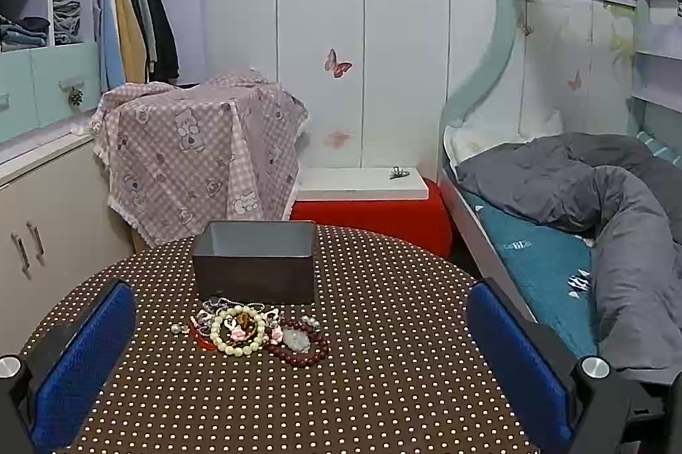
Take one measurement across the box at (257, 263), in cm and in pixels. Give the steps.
Physical span ~ 14.0 cm
Edges: (193, 263), (314, 263)
Apparent span = 314 - 193 = 121 px
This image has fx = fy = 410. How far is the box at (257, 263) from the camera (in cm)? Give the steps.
Depth = focal length * physical span / apparent span = 410 * 14.0 / 121 = 47.4 cm
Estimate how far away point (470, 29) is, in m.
1.689
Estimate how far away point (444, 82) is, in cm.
178.1
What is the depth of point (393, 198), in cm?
164.5
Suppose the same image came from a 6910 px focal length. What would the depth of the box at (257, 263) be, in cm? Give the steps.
Depth = focal length * physical span / apparent span = 6910 * 14.0 / 121 = 799.5 cm
